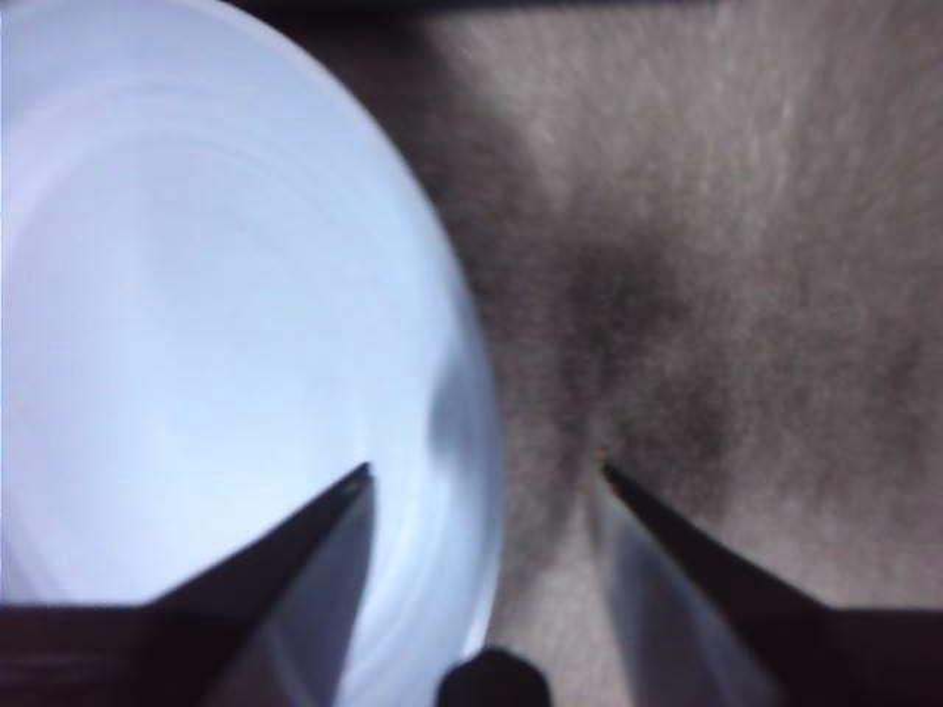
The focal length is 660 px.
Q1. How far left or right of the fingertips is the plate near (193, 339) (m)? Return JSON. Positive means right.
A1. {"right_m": -0.074}

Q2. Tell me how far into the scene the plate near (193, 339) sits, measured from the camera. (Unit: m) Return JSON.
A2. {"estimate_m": 0.168}

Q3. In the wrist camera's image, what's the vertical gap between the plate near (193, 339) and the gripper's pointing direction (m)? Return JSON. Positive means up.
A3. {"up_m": 0.014}

